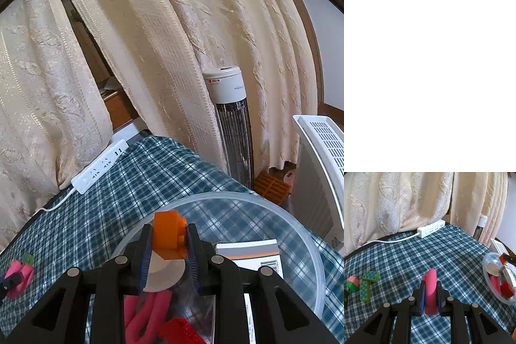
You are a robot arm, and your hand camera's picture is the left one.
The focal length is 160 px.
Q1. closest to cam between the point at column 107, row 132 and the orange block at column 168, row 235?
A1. the orange block at column 168, row 235

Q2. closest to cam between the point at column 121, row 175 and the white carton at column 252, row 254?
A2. the white carton at column 252, row 254

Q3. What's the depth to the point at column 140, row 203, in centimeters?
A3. 27 cm

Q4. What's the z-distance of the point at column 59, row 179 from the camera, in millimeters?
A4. 420 mm

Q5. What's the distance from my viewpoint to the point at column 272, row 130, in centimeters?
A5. 80 cm

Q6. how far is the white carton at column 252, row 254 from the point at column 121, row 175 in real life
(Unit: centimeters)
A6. 32 cm

